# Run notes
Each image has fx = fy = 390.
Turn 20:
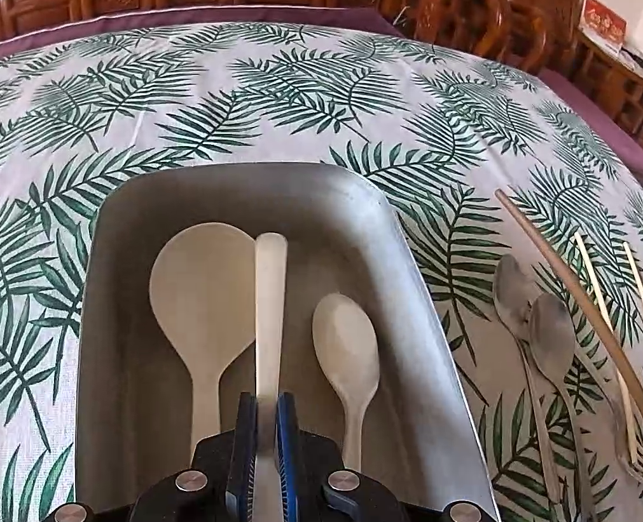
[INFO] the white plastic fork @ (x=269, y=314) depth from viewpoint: 0.145 m
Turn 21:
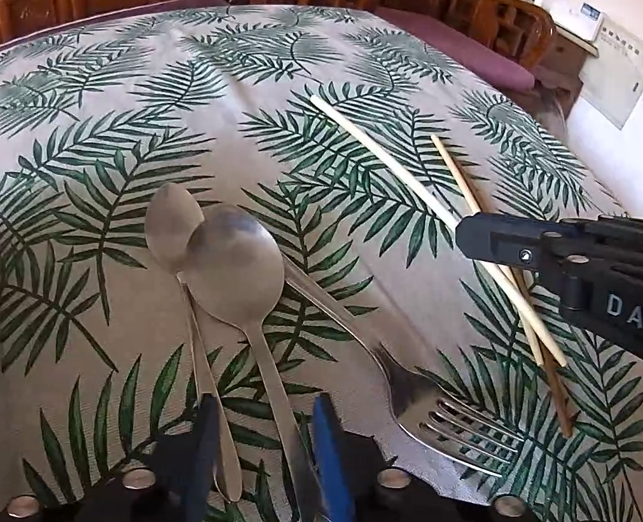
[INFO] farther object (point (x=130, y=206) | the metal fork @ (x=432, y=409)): point (x=130, y=206)
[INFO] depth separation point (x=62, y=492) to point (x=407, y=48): 0.379 m
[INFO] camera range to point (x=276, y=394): 0.140 m
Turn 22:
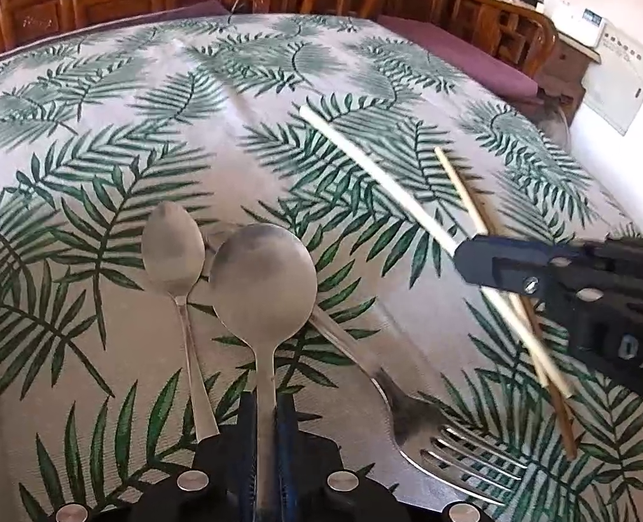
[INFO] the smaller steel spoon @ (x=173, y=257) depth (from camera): 0.168 m
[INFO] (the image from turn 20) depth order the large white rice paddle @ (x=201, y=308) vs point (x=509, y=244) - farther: point (x=509, y=244)
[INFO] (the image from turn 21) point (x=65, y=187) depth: 0.188 m
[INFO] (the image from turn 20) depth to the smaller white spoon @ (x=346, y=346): 0.161 m
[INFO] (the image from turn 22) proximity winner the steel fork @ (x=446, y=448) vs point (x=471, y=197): the steel fork @ (x=446, y=448)
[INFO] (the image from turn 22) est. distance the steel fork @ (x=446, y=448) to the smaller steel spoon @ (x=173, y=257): 0.144 m
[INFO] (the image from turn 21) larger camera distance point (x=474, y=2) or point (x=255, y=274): point (x=474, y=2)
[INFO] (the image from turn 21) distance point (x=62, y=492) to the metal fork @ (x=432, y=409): 0.147 m
